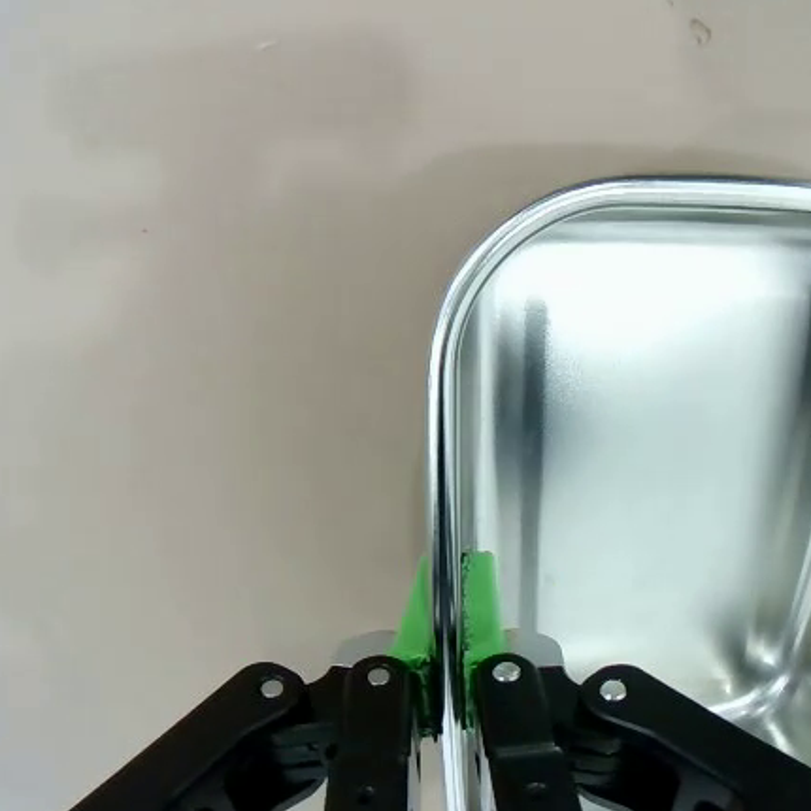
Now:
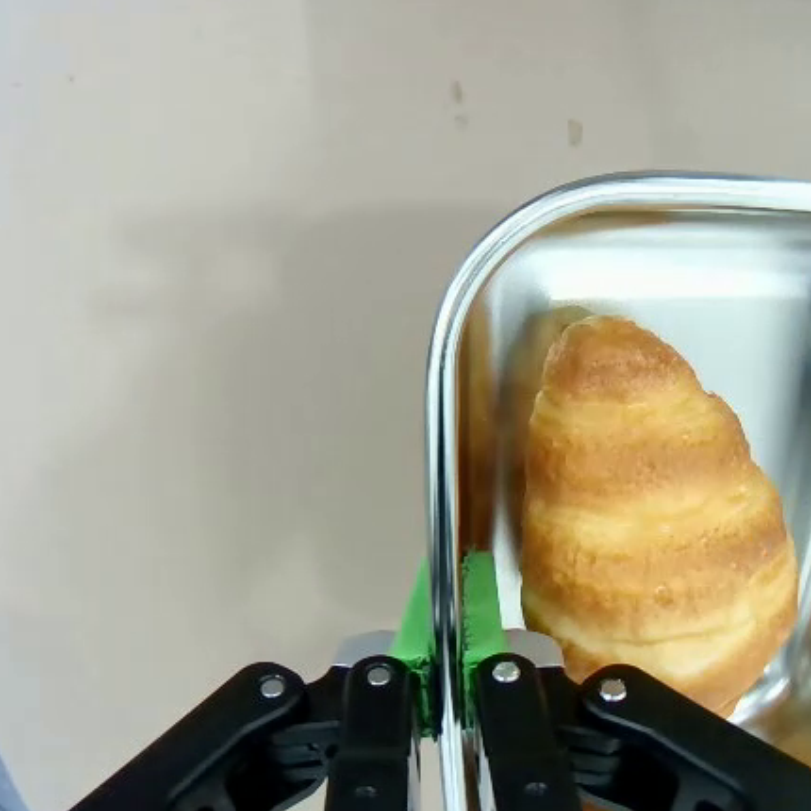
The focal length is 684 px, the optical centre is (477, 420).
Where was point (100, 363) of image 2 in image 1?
[82, 530]
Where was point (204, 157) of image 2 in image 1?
[186, 134]
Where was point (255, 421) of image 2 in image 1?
[367, 595]
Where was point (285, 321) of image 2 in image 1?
[402, 437]
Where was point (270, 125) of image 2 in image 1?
[318, 48]
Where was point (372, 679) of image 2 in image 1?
on the gripper
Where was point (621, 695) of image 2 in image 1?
on the gripper
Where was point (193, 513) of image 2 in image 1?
hidden
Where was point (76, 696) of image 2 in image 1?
out of view
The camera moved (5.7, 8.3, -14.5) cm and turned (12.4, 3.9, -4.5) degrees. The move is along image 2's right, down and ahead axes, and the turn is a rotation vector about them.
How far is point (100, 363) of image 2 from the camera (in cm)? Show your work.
Same point in image 1: (82, 530)
Lens distortion: too large to triangulate
Depth by eye ≈ 29.4 cm
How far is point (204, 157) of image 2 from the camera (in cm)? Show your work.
Same point in image 1: (186, 134)
Lens distortion: too large to triangulate
Depth by eye ≈ 28.2 cm
